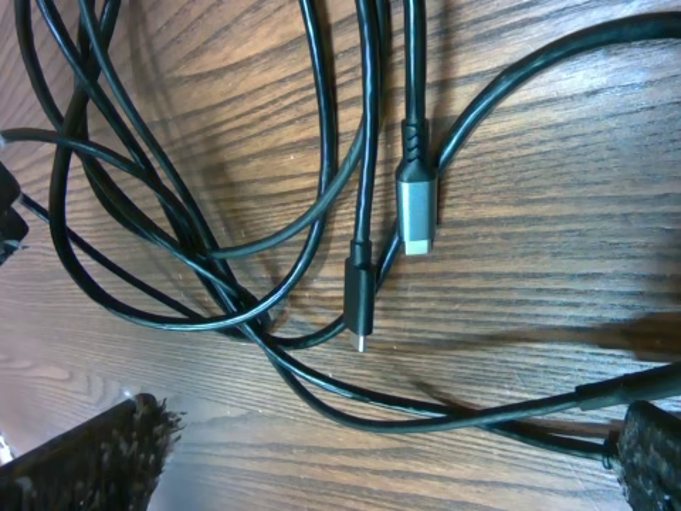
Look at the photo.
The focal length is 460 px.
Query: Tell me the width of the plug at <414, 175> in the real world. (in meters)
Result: 0.011 m
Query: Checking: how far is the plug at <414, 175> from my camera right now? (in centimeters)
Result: 12.1 cm
